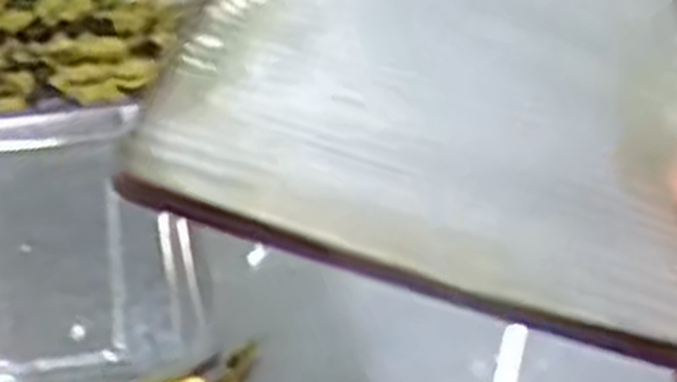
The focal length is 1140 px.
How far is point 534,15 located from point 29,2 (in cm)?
87.6

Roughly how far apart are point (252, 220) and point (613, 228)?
0.157 meters

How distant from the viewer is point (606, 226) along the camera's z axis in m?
0.468

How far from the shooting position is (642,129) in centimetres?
51.2

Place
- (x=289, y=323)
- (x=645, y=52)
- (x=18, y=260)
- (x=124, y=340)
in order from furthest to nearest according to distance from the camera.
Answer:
(x=289, y=323)
(x=18, y=260)
(x=124, y=340)
(x=645, y=52)

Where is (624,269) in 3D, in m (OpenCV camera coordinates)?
(0.114, 0.031, 0.453)

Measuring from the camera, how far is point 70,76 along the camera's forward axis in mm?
1032

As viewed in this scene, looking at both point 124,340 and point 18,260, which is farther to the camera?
point 18,260

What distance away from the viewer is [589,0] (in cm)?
57.5

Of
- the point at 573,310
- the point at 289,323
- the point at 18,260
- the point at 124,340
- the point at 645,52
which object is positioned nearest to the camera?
the point at 573,310

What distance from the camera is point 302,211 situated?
41.6 centimetres

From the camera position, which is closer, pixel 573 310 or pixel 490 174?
pixel 573 310

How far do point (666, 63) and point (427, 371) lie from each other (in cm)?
27.7

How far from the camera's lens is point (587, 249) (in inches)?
18.07

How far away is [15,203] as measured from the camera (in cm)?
74.0

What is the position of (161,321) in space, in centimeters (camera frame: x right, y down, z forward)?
(-9.5, 7.0, 61.3)

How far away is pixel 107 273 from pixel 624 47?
0.315 m

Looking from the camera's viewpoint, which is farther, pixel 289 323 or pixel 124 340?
pixel 289 323

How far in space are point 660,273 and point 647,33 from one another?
6.08 inches

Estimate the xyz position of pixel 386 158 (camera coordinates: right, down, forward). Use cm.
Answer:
(1.9, -1.3, 45.9)

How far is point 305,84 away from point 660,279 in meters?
0.167

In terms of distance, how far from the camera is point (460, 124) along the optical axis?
0.489 m

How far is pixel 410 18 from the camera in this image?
1.787 ft
